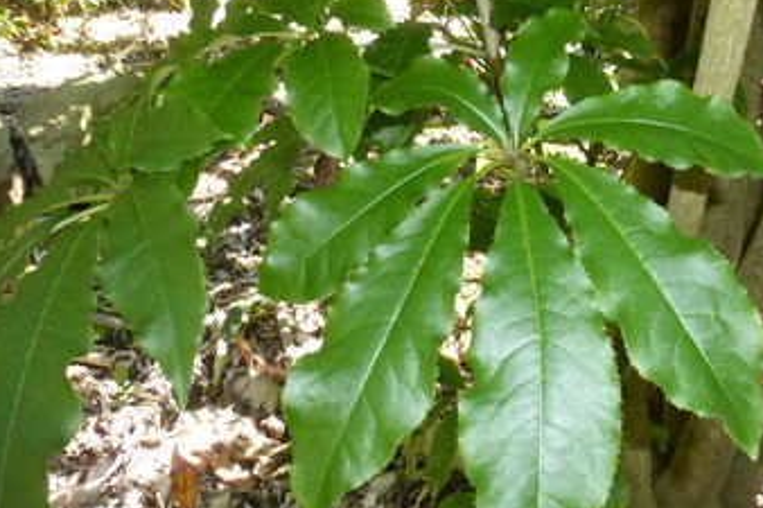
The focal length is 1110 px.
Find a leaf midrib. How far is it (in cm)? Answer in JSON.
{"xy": [662, 294], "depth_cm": 64.3}
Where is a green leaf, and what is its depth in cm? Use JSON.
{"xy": [536, 398], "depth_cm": 62.2}
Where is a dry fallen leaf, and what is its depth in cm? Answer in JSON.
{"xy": [183, 484], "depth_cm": 134.7}
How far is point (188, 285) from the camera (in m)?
0.65
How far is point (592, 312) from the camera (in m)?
0.64
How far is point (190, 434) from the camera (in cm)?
140.6
